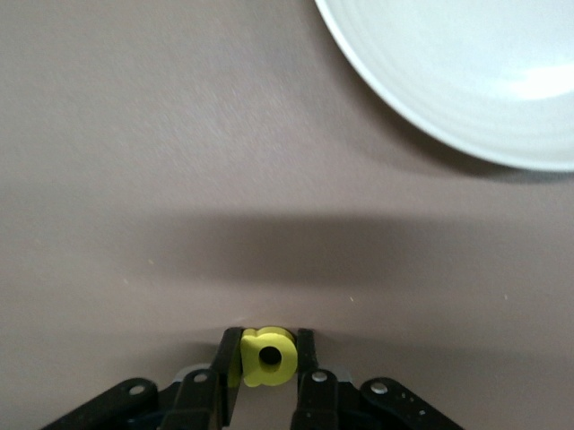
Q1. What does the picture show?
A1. A black gripper holds a small yellow object with a dark hole in it over a greyish-brown surface, with part of a white plate at the top right.

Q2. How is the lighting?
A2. The lighting is rather dim and uneven, with soft shadows and a bright glare at the upper right.

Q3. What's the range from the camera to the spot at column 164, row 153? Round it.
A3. 6 inches.

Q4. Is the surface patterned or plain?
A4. It is mostly plain, with a few tiny pale specks.

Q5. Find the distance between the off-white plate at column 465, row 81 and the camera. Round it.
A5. 6 inches.

